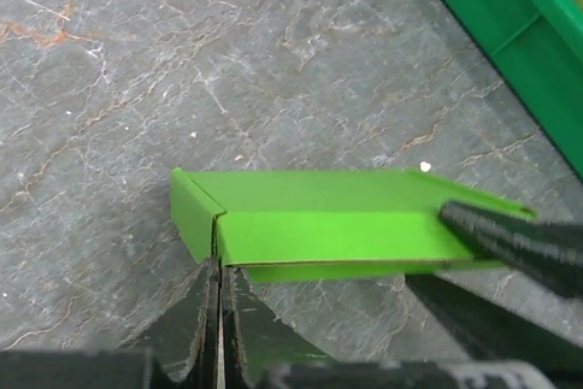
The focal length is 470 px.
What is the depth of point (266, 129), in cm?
25.7
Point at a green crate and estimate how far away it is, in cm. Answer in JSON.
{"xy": [537, 37], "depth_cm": 27.7}
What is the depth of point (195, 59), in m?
0.262
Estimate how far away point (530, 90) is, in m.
0.299
